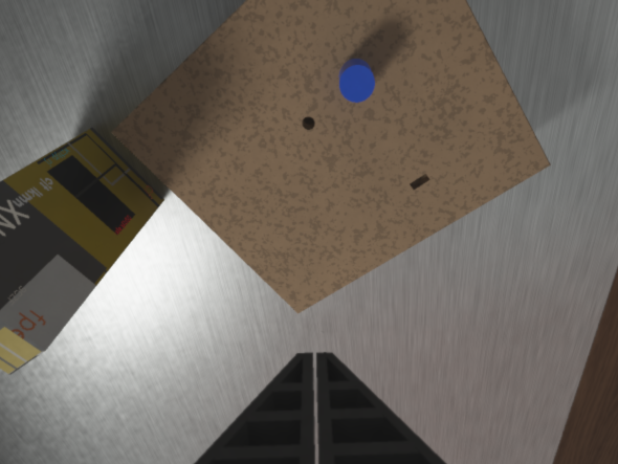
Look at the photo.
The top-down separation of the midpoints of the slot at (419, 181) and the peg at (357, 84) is 59 millimetres.
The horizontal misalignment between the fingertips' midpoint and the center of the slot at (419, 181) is 47 millimetres.
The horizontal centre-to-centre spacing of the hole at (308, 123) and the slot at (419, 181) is 61 millimetres.
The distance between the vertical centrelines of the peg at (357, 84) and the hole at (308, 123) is 29 millimetres.
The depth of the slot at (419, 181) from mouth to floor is 6 millimetres.
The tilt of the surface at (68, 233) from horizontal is 90°.
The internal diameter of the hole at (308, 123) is 6 millimetres.
